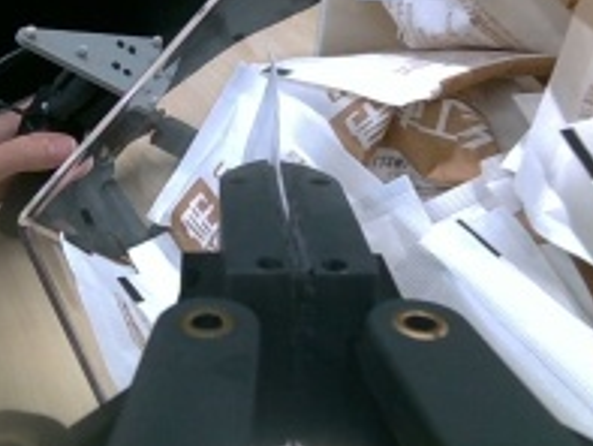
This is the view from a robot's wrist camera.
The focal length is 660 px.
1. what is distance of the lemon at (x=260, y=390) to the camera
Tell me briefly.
This image doesn't seem to have a lemon in it.
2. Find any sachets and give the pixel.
(x=483, y=254)
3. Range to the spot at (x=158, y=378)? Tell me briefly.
Around 2.5 in.
